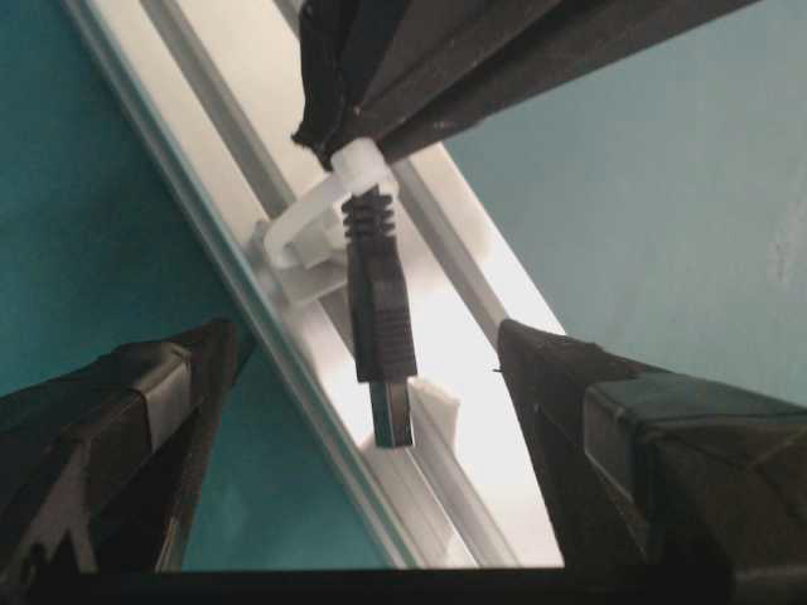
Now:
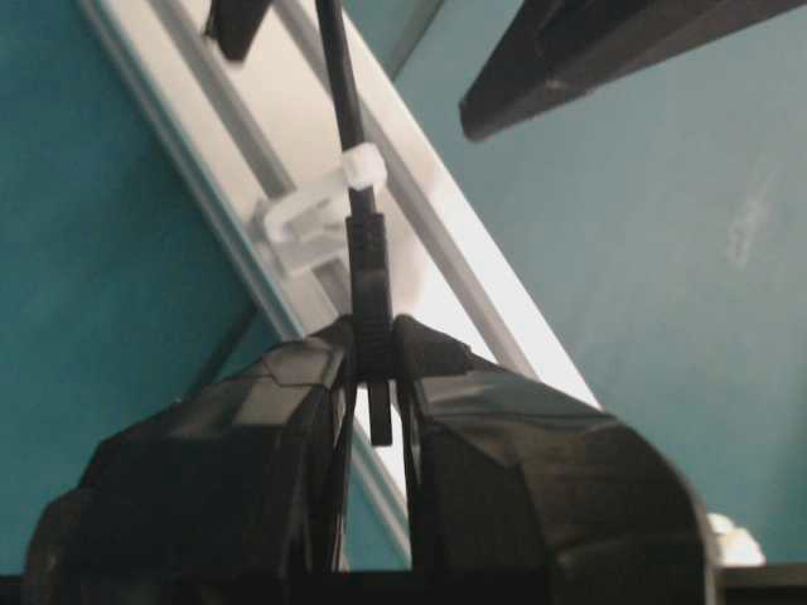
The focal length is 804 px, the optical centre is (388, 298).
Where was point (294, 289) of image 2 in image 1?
[297, 320]
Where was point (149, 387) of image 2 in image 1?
hidden
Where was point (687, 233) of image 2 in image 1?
[725, 252]
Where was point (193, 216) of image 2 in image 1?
[184, 233]
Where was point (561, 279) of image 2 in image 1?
[590, 303]
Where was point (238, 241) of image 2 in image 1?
[236, 267]
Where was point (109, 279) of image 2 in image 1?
[88, 304]
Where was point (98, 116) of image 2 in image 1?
[78, 120]
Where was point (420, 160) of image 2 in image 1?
[439, 174]
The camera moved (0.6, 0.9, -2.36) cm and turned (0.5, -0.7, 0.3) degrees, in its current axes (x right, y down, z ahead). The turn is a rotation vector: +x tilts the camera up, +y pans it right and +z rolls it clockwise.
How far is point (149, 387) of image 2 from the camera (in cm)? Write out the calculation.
Match in image 1: hidden, so can't triangulate
Depth ~ 21.2 cm
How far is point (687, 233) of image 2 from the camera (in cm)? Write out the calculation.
Match in image 1: (725, 252)
Lens distortion: small
Corrected for the turn = (725, 252) rotated by (-0.5, 0.7, -0.3) degrees = (736, 257)
Shift in x = 736 - 687 = 49 px
Pixels from centre = 736 - 388 = 348 px
Depth = (focal length * move right - pixels from centre * move ahead) / shift = (804 * 0.6 - 348 * (-2.36)) / 49 = (482.4 - (-821.28)) / 49 = 1303.68 / 49 = 26.6 cm
